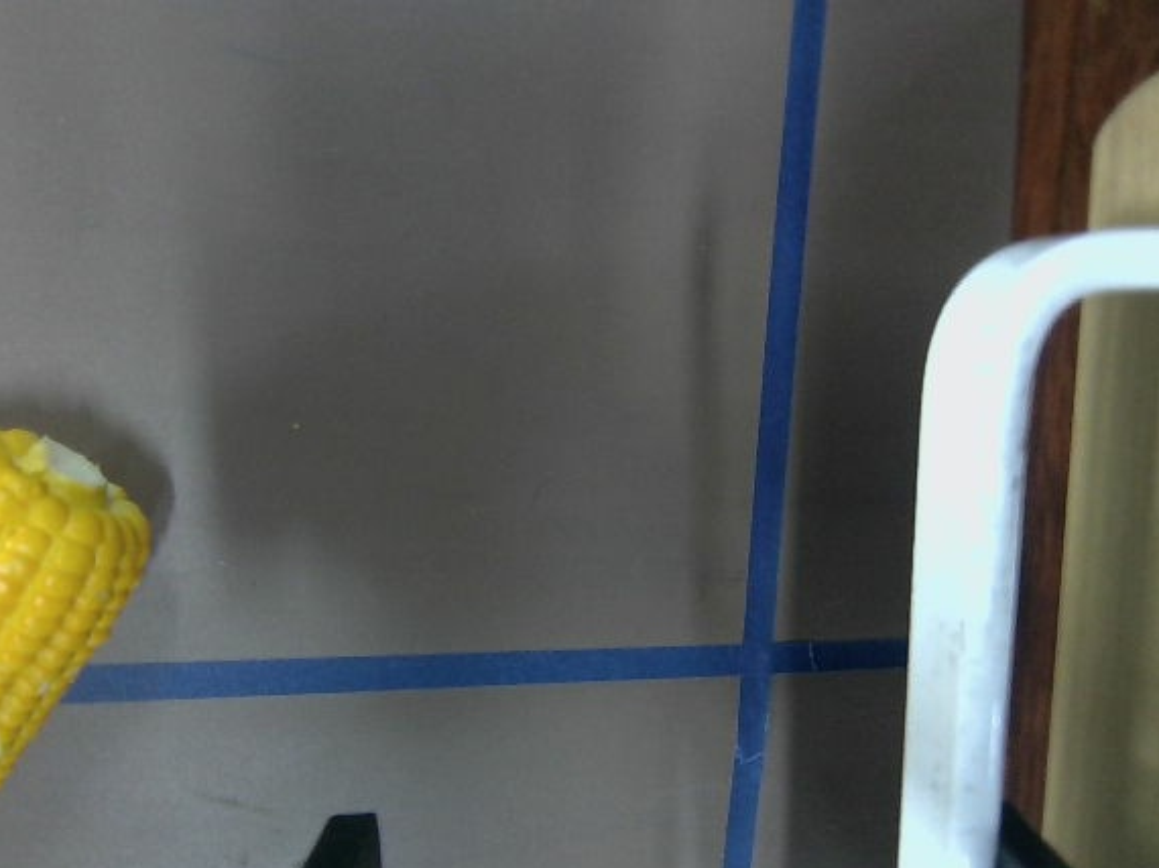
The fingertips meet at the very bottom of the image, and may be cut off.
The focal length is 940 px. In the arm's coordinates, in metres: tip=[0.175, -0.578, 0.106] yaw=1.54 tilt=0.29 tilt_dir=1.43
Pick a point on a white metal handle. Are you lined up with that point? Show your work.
White metal handle: pixel (958, 608)
Spot straight below the gripper: (522, 643)
Gap right in the image ≈ 0.026 m
Gap up in the image ≈ 0.048 m
Image right, in the arm's axes = (cos(yaw), sin(yaw)) = (cos(1.54), sin(1.54)) = (0.031, 1.000)
Image up, in the arm's axes = (-sin(yaw), cos(yaw)) = (-1.000, 0.031)
Move = gap right × image right + gap up × image up = 0.026 × (0.031, 1.000) + 0.048 × (-1.000, 0.031) = (-0.047, 0.027) m
Goal = tip + move = (0.175, -0.578) + (-0.047, 0.027) = (0.128, -0.551) m
Distance to move = √((-0.047)² + 0.027²) = 0.054 m
Lined up (within 0.02 m)? 0.054 ≥ 0.02, so no
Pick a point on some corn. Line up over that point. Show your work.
Corn: pixel (13, 608)
Spot straight below the gripper: (522, 643)
Gap right in the image ≈ -0.111 m
Gap up in the image ≈ 0.034 m
Image right, in the arm's axes = (cos(yaw), sin(yaw)) = (cos(1.54), sin(1.54)) = (0.031, 1.000)
Image up, in the arm's axes = (-sin(yaw), cos(yaw)) = (-1.000, 0.031)
Move = gap right × image right + gap up × image up = -0.111 × (0.031, 1.000) + 0.034 × (-1.000, 0.031) = (-0.037, -0.110) m
Goal = tip + move = (0.175, -0.578) + (-0.037, -0.110) = (0.138, -0.688) m
Distance to move = √((-0.037)² + (-0.110)²) = 0.116 m
Already lined up (within 0.02 m)? 0.116 ≥ 0.02, so no
